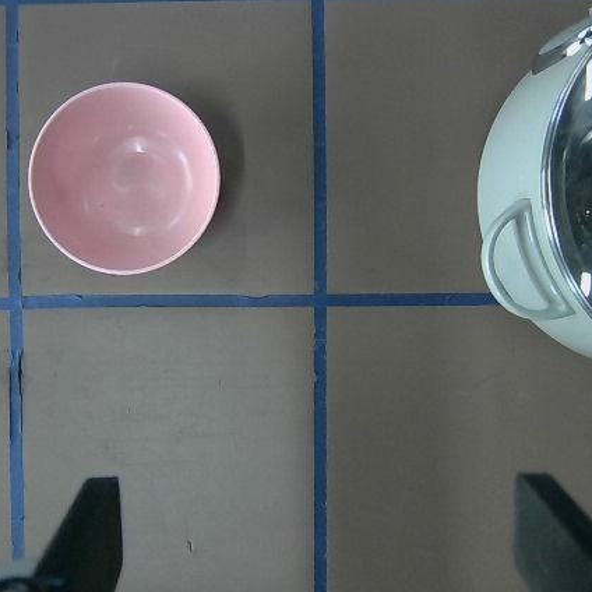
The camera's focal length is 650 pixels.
- By how much should the gripper move forward to bring its tips level with the pink bowl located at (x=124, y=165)?
[A] 14 inches [B] 21 inches [C] 9 inches
- [A] 14 inches
- Looking down from my wrist, is the pink bowl off to my left?
[A] No [B] Yes
- [B] Yes
- Which way in the onboard image, up or down, gets the tool pointing at the pink bowl?
[A] up [B] down
- [A] up
